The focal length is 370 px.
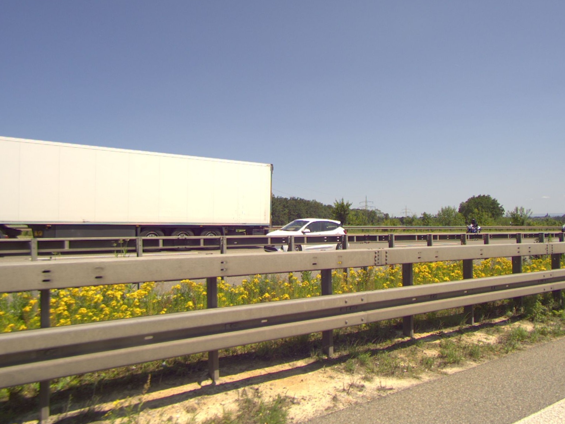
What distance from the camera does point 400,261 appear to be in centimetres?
444

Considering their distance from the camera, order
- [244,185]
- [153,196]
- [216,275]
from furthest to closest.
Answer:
[244,185]
[153,196]
[216,275]

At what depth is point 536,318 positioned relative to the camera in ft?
18.6

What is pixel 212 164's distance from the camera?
1633 cm

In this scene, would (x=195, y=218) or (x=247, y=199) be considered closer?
(x=195, y=218)

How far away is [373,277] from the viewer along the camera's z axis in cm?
663

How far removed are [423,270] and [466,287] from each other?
2.11 metres

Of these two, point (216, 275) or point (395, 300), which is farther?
point (395, 300)

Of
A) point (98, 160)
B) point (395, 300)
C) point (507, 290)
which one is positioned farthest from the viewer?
point (98, 160)

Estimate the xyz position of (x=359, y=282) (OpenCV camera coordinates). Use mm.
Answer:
(1392, 1246, 6768)

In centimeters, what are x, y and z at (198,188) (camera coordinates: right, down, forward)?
(-370, -99, 1596)

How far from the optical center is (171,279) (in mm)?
2874

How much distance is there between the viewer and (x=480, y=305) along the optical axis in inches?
235

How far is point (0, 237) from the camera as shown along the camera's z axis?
4459 mm

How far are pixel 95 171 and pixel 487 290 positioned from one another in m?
13.4

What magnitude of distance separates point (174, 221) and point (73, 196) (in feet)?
12.9

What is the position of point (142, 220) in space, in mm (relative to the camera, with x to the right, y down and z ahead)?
(-5728, 323, 14708)

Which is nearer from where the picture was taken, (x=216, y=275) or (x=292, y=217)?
(x=216, y=275)

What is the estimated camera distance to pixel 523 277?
5.60 meters

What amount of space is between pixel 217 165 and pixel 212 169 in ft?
1.07

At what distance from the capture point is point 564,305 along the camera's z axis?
20.5 ft

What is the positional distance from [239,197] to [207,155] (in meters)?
2.37

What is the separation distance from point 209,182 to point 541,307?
1289 cm
